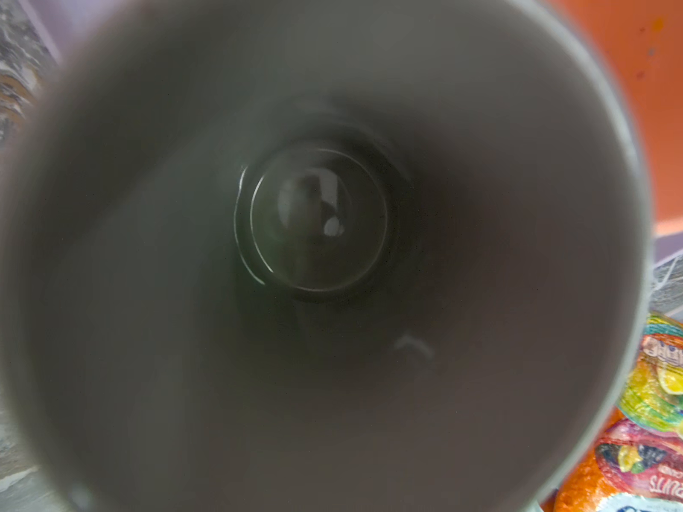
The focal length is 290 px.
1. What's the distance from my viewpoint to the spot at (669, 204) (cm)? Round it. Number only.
7
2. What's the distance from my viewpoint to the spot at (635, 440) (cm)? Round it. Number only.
18
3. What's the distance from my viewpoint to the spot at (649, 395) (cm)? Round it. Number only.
17
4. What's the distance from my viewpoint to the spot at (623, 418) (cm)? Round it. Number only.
18
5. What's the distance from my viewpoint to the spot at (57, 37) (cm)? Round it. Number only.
11
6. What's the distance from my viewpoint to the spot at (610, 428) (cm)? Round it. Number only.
18
